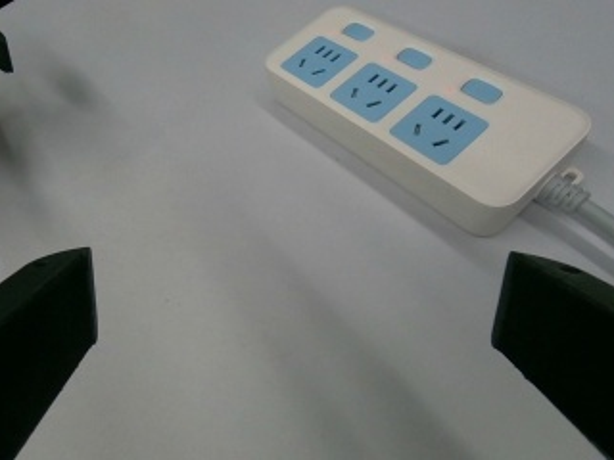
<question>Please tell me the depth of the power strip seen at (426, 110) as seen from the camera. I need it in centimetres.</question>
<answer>20.6 centimetres</answer>
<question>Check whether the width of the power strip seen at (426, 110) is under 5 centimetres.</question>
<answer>No</answer>
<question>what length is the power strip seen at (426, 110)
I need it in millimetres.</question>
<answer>163 millimetres</answer>
